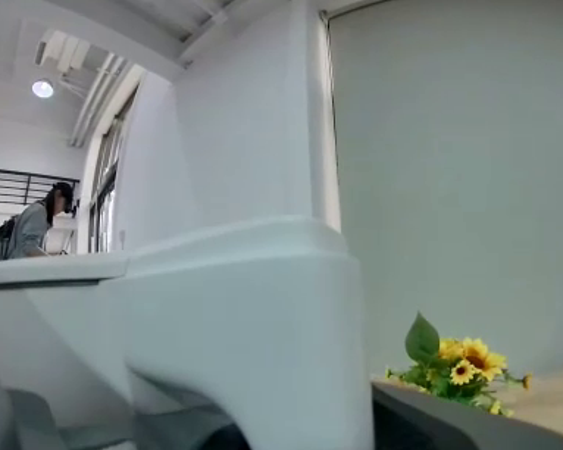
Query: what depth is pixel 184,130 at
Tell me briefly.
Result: Depth: 141.0 centimetres.
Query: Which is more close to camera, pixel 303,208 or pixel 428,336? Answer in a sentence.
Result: The nearer one is pixel 428,336.
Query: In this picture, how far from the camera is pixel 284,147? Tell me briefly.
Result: Looks like 87.3 centimetres.
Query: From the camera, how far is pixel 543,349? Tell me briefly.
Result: Maybe 31.2 centimetres.
